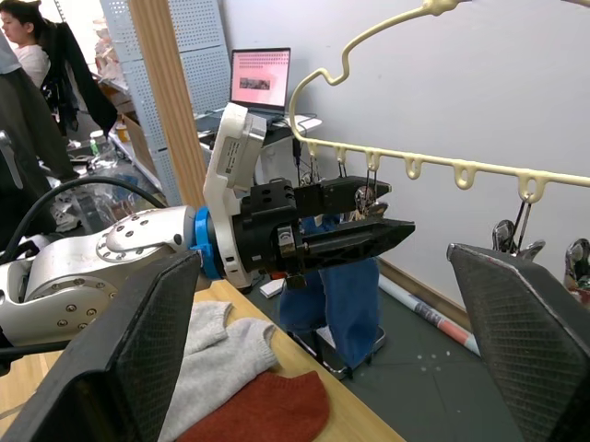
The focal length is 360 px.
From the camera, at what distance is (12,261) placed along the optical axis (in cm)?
22.6

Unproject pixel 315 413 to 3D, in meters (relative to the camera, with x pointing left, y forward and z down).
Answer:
(-0.020, 0.343, 0.188)

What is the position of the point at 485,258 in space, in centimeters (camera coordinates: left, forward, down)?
(-4.7, 8.9, 1.0)

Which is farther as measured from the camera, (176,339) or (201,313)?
(201,313)

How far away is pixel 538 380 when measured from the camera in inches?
2.68

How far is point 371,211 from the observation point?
247mm

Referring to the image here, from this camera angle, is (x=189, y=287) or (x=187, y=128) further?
(x=187, y=128)

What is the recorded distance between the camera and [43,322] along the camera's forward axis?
212 mm

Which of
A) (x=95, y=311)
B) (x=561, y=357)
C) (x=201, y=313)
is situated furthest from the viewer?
(x=201, y=313)

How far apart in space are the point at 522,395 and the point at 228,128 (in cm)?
17.3

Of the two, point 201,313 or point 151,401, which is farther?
point 201,313

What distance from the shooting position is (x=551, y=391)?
0.065m

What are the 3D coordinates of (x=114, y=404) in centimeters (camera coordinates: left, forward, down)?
(3.1, 6.0, 3.2)

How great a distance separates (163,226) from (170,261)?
15.2cm

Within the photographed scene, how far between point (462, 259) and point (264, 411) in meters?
0.314

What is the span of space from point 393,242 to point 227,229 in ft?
0.337

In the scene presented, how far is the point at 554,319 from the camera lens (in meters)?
0.065

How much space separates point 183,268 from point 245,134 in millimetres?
125

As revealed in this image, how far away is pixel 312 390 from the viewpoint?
1.176 feet

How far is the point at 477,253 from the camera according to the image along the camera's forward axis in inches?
3.68

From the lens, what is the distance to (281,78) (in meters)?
1.242

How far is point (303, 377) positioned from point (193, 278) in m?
0.311

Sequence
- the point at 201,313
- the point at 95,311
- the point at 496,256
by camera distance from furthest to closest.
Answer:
the point at 201,313, the point at 95,311, the point at 496,256
